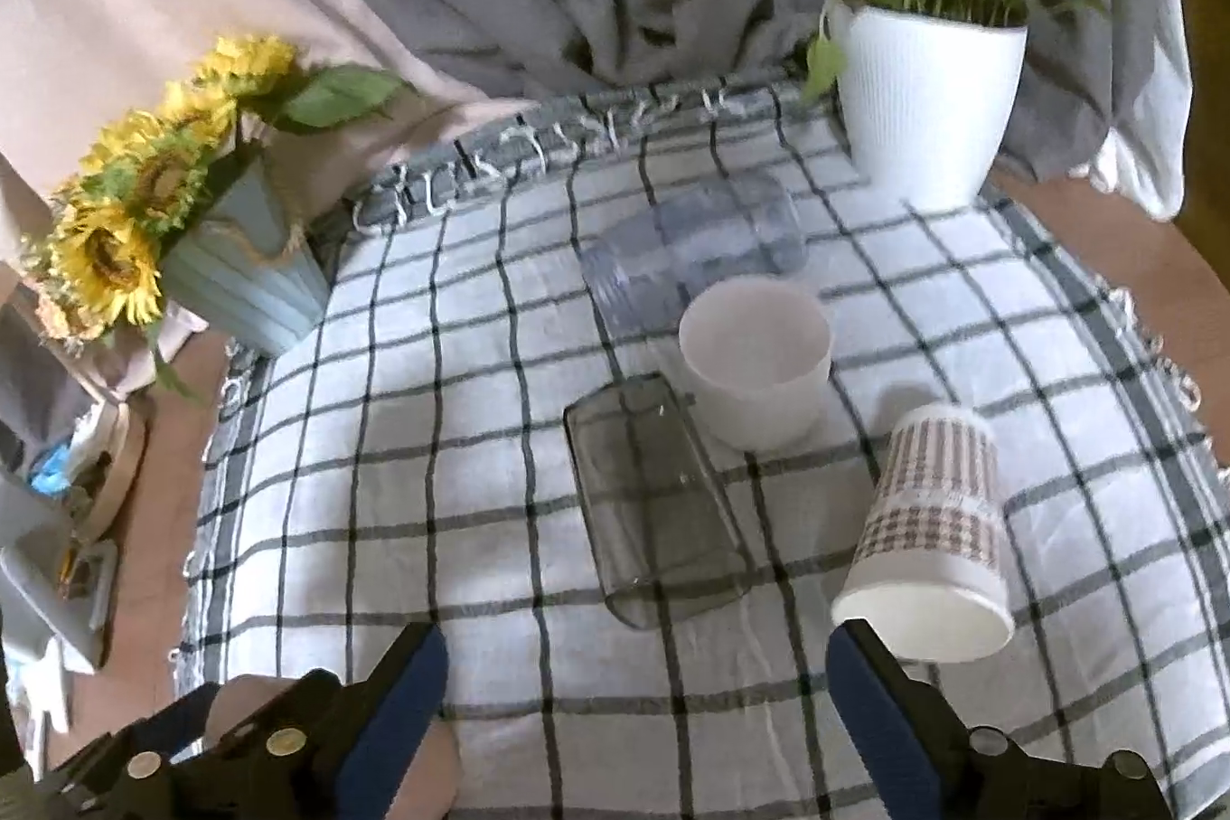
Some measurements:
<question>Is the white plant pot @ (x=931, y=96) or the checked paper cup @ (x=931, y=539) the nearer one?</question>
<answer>The checked paper cup is nearer.</answer>
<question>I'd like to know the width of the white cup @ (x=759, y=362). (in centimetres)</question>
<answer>My estimate is 6.5cm.</answer>
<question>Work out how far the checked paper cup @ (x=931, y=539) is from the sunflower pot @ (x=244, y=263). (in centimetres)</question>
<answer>The distance is about 47.5cm.</answer>
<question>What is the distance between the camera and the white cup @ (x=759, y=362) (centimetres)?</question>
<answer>Estimated at 23.0cm.</answer>
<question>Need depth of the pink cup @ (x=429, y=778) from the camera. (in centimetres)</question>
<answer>Around 21.0cm.</answer>
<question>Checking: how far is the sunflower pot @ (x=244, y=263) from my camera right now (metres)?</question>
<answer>It's about 0.332m away.</answer>
